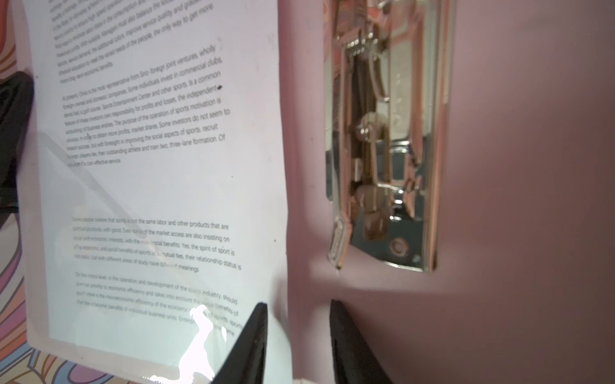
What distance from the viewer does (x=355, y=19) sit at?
2.86 inches

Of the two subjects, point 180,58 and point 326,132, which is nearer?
point 326,132

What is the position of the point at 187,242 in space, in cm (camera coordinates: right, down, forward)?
(-6.0, 2.6, 12.0)

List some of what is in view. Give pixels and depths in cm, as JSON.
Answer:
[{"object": "files", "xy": [150, 199], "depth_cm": 12.7}, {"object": "metal clip", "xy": [382, 132], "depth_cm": 7.3}]

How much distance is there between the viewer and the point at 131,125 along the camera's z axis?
0.414ft

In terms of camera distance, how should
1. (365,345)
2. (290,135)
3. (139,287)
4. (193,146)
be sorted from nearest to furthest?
(365,345), (290,135), (193,146), (139,287)

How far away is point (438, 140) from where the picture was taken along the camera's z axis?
6.4 cm

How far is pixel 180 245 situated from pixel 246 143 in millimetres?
69

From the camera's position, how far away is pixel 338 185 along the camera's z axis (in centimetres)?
8.4

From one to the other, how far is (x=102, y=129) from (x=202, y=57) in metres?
0.087

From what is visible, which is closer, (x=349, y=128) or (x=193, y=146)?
(x=349, y=128)

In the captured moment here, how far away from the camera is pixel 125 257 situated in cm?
14.0

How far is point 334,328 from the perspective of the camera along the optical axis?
8.2cm

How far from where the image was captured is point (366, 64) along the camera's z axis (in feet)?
0.239

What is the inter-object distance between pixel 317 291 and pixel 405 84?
0.273 feet

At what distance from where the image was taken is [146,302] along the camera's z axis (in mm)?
138

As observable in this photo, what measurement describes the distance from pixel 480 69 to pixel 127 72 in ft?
0.535

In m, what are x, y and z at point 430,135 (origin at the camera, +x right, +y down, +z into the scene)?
(0.041, -0.016, 0.065)
